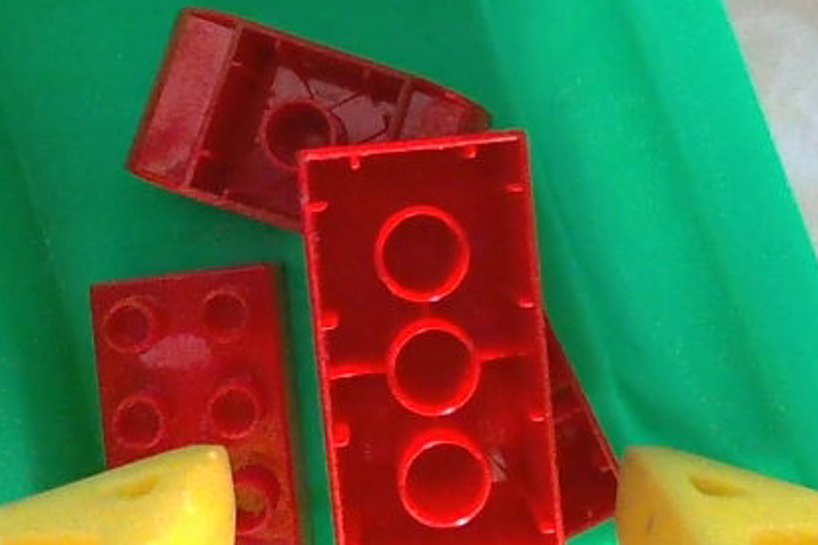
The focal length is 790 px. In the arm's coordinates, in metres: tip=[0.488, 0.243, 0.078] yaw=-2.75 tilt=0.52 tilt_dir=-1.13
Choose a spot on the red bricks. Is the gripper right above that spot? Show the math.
Red bricks: pixel (433, 382)
Going straight down, the gripper lands at: (428, 451)
Error right in the picture ≈ 0.001 m
Error up in the picture ≈ 0.009 m
Picture right, in the arm's axes = (cos(yaw), sin(yaw)) = (cos(-2.75), sin(-2.75)) = (-0.924, -0.382)
Picture up, in the arm's axes = (-sin(yaw), cos(yaw)) = (0.382, -0.924)
Move = error right × picture right + error up × picture up = 0.001 × (-0.924, -0.382) + 0.009 × (0.382, -0.924) = (0.003, -0.009) m
Target = tip + move = (0.488, 0.243) + (0.003, -0.009) = (0.491, 0.234) m
Distance to move = √(0.003² + (-0.009)²) = 0.009 m
Lined up (within 0.02 m)? 0.009 < 0.02, so yes
